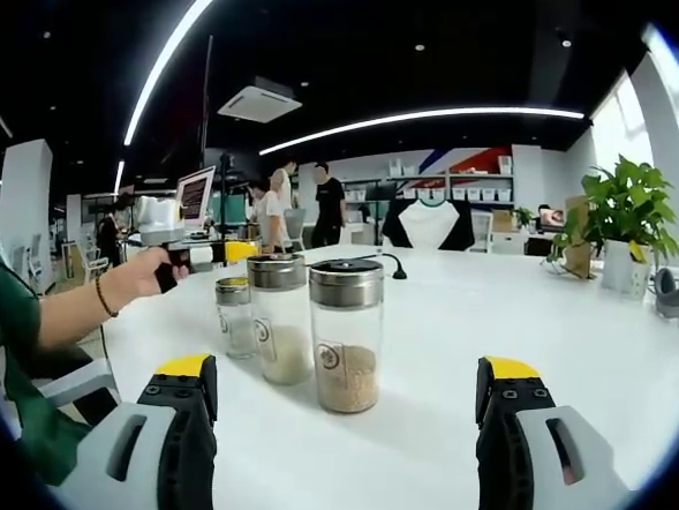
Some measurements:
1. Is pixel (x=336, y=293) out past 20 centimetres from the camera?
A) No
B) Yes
A
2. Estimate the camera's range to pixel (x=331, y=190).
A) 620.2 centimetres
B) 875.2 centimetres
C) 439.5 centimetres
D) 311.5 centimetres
D
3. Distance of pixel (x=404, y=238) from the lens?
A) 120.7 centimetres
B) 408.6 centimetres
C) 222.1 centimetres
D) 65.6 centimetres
A
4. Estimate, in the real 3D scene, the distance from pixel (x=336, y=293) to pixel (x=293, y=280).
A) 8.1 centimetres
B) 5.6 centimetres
B
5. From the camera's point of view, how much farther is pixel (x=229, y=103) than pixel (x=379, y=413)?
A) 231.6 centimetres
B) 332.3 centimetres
A
